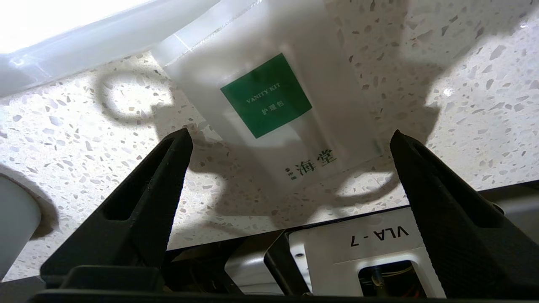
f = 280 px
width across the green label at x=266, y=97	3.0 centimeters
